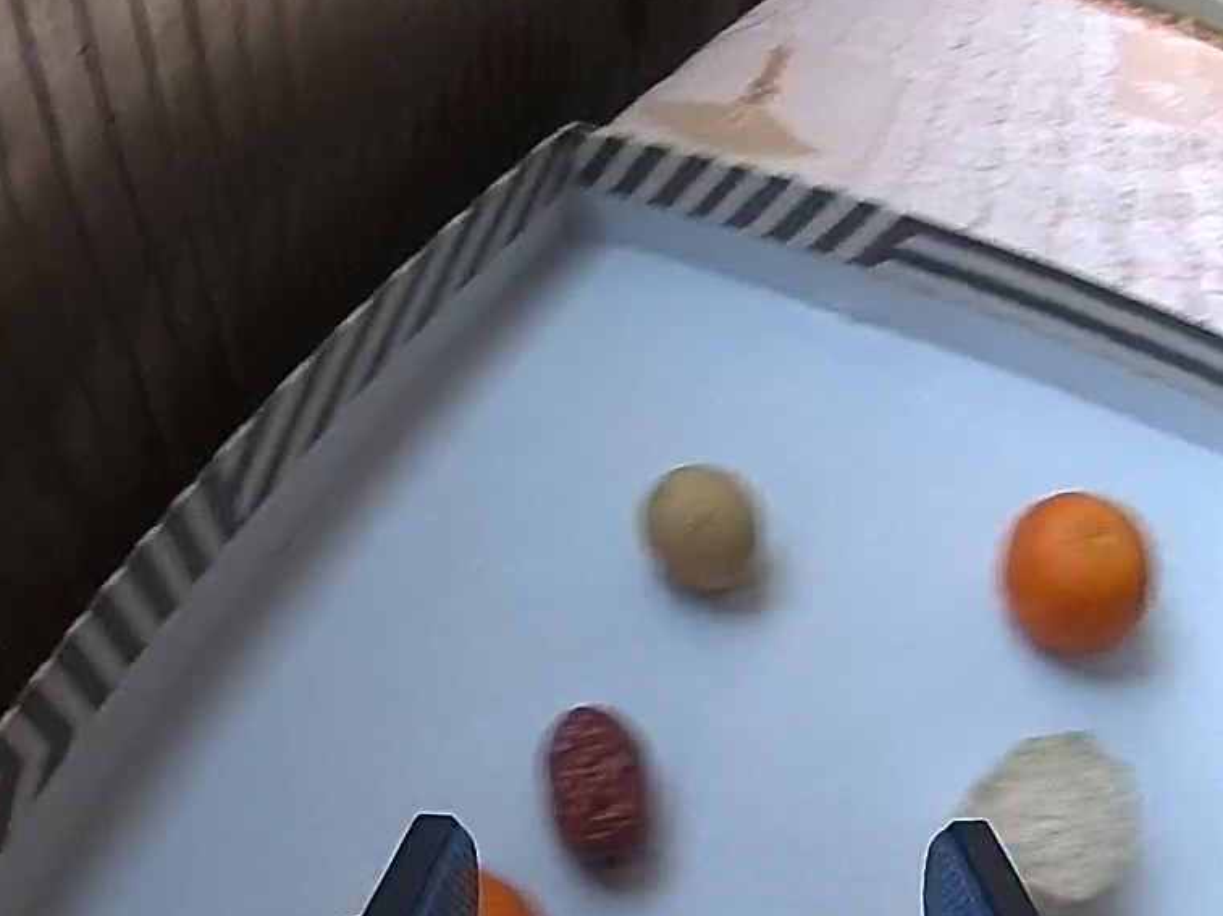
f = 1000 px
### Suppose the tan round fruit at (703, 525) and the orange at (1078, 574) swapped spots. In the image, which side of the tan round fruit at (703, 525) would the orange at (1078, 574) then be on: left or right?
left

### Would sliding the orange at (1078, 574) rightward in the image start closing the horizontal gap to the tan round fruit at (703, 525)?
no

